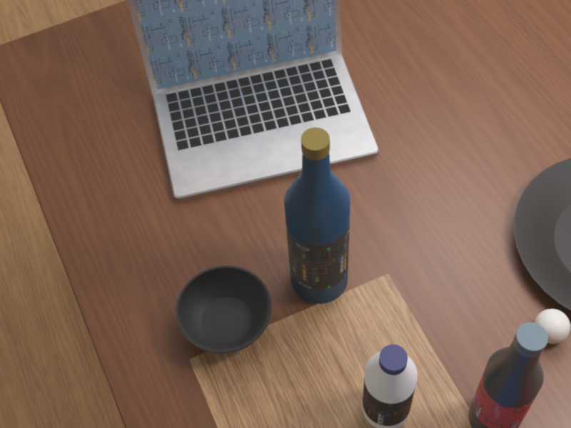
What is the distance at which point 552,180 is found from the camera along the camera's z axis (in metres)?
1.168

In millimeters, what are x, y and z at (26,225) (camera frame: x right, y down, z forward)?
(-635, 27, 2060)

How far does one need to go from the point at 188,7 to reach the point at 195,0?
0.016m

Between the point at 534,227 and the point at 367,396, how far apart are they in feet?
1.168

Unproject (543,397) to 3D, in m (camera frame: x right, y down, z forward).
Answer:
(0.312, 0.222, 1.018)

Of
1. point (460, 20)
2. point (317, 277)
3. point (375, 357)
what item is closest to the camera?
point (375, 357)

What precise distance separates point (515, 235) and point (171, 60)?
1.830 ft

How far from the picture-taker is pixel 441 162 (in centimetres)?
121.5

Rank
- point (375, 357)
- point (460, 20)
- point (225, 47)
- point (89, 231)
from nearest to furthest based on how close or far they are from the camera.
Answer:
point (375, 357) < point (89, 231) < point (225, 47) < point (460, 20)

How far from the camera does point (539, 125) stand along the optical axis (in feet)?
4.078

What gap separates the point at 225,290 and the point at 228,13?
40.7cm

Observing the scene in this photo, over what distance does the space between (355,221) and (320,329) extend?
0.171 metres

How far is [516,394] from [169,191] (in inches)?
22.52

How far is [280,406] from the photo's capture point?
102.7cm

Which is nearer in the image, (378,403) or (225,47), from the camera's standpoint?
(378,403)

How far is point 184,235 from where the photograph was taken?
3.832 ft

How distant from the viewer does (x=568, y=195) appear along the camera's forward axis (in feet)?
3.821

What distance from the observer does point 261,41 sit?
1.269m

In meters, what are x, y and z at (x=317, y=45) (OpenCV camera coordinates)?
(0.050, -0.260, 1.299)

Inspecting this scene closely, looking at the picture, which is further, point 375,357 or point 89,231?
point 89,231

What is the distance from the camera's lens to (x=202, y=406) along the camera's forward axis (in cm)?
103.2

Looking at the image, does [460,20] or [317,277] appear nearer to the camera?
[317,277]

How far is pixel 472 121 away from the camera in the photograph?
1.252 metres
